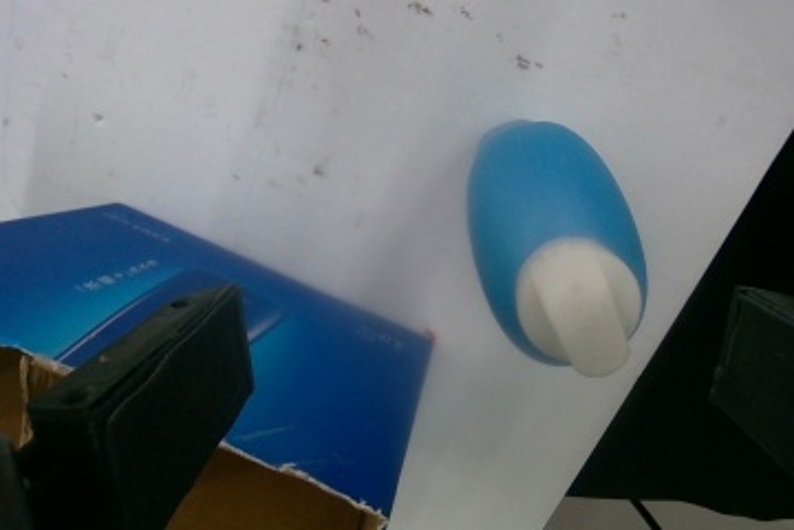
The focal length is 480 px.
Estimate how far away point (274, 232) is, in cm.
33.0
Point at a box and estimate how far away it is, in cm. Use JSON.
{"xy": [60, 268], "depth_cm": 23.9}
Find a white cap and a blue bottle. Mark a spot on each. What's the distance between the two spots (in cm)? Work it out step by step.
White cap: pixel (578, 303), depth ≈ 12.1 cm
Blue bottle: pixel (556, 248), depth ≈ 13.0 cm
Gap in the image plane ≈ 1.5 cm
Depth gap = 13.0 − 12.1 = 0.9 cm
Straight-line distance = √(gap in the image plane² + depth gap²) = √(1.5² + 0.9²) = 1.7 cm
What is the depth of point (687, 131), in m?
0.286
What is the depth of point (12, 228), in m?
0.254
